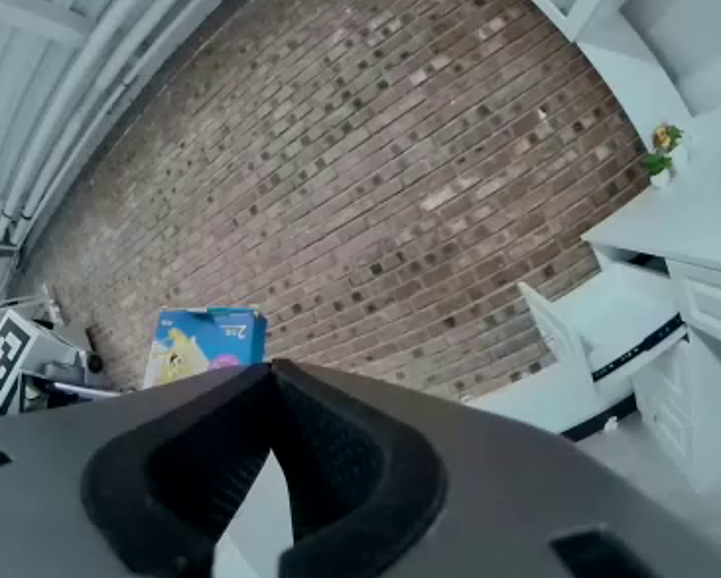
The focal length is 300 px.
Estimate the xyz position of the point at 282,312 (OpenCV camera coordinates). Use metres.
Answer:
(-0.327, 0.109, 1.275)

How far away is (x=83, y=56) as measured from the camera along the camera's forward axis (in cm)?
73.3

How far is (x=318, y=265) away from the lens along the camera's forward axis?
3.918 ft

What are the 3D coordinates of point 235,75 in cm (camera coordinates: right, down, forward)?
(-53.6, -97.6, 106.2)

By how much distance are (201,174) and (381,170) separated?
2.793 feet

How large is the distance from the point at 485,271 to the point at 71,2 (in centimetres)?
237.6

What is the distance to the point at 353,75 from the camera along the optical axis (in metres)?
0.98

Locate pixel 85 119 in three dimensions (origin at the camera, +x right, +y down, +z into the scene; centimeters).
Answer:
(-159.4, -95.3, 107.9)

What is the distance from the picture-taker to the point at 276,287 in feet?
4.12

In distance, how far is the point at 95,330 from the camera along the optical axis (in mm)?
1675

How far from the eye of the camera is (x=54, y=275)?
1726 millimetres

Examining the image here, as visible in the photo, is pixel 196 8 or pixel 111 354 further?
pixel 111 354

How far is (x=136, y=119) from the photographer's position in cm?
121.9

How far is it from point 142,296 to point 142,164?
79.2cm

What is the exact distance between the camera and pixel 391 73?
0.96 metres

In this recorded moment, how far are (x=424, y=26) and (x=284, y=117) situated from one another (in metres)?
0.67

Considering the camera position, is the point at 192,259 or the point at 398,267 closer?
the point at 398,267

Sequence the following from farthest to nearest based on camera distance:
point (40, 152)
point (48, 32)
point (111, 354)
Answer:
point (111, 354), point (40, 152), point (48, 32)

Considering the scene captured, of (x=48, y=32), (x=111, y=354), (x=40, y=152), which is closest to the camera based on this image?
(x=48, y=32)

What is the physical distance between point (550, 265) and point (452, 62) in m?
0.79

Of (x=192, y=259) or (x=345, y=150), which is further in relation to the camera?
(x=192, y=259)

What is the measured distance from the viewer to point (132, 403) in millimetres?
68

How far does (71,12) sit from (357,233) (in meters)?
1.92
